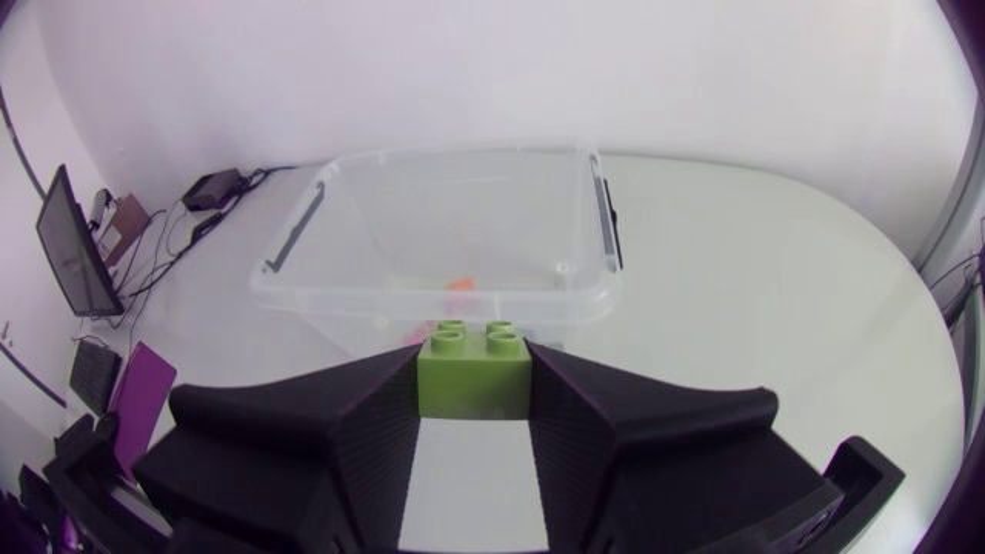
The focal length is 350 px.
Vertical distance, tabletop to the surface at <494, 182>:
13 cm.
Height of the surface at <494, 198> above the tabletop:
11 cm.
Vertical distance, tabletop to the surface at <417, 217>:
9 cm.
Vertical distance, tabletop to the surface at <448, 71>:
17 cm.
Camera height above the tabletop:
34 cm.
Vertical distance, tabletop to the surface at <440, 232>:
7 cm.
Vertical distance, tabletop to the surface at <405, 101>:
12 cm.
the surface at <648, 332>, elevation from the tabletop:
0 cm.
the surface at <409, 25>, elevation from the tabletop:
27 cm.
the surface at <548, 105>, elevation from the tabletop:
9 cm.
